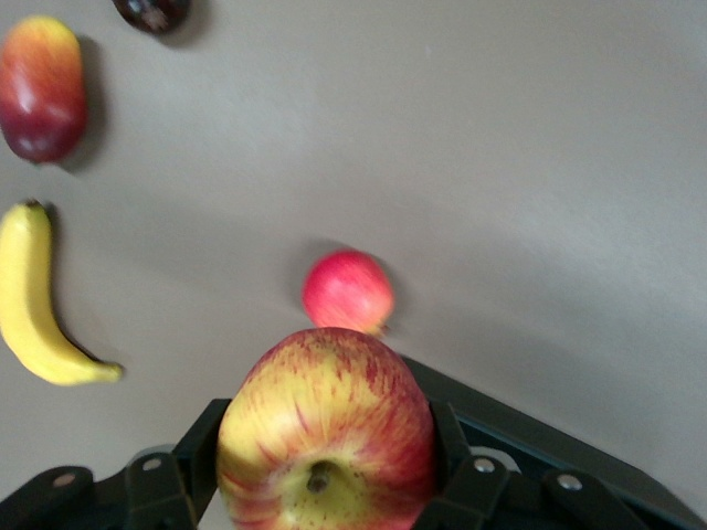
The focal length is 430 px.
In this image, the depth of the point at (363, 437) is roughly 5 in.
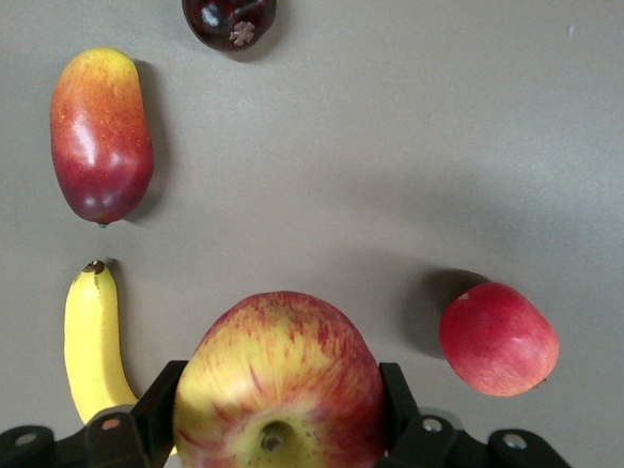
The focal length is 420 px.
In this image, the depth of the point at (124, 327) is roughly 14 in.
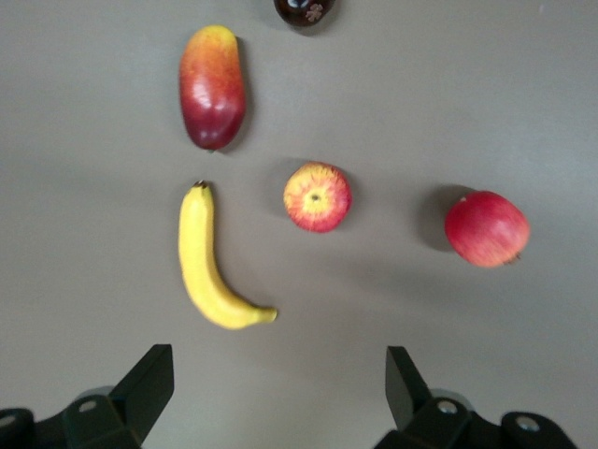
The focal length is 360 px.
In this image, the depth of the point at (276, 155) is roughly 16 in.
